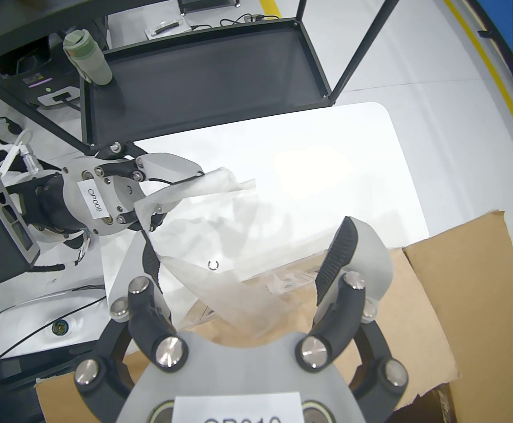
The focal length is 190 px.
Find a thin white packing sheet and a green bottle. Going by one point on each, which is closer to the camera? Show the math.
Thin white packing sheet: pixel (208, 225), depth: about 34.2 cm
Green bottle: pixel (85, 60), depth: about 49.2 cm
Compare the depths: 34.2 < 49.2
Closer: thin white packing sheet
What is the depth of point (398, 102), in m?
1.044
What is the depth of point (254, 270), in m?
0.334
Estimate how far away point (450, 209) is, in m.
0.971
